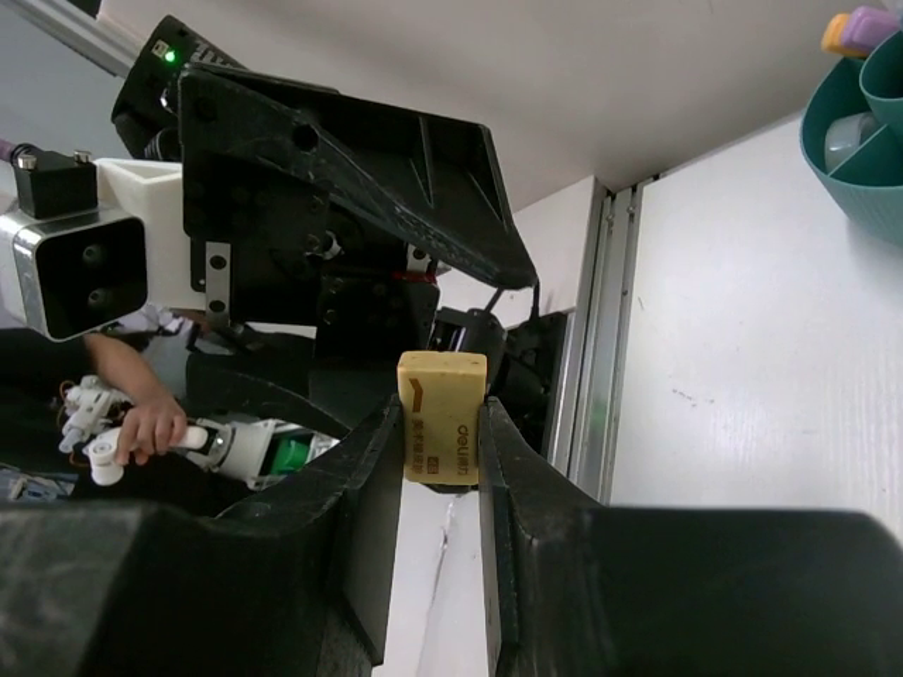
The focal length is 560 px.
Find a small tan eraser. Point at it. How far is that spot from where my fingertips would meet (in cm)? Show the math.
Where the fingertips would meet: pixel (442, 405), depth ≈ 14.9 cm
Small tan eraser: pixel (440, 384), depth ≈ 13.5 cm
Ahead = object depth - fingertip depth = 13.5 - 14.9 = -1.4 cm
Right of the fingertips ≈ 0.0 cm
Down from the fingertips ≈ -0.7 cm
Total distance = sqrt(ahead^2 + right^2 + down^2) = sqrt((-1.4)^2 + 0.0^2 + (-0.7)^2) = 1.6 cm
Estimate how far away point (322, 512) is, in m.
0.07
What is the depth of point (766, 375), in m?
0.43
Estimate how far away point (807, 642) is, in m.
0.03
